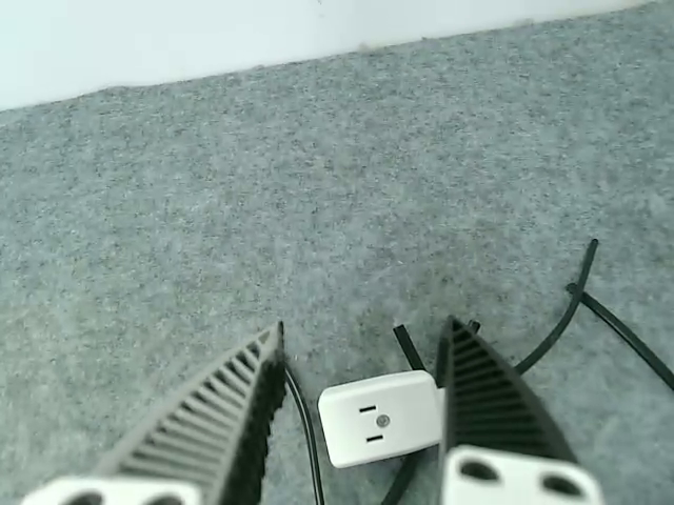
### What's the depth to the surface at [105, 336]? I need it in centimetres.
24.4 centimetres.

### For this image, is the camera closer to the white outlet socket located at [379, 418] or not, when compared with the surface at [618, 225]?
Yes.

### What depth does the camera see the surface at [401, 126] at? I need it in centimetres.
30.9 centimetres.

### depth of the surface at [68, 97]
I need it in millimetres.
342 millimetres.

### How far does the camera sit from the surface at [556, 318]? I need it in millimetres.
236 millimetres.

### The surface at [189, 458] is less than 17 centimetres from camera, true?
Yes.

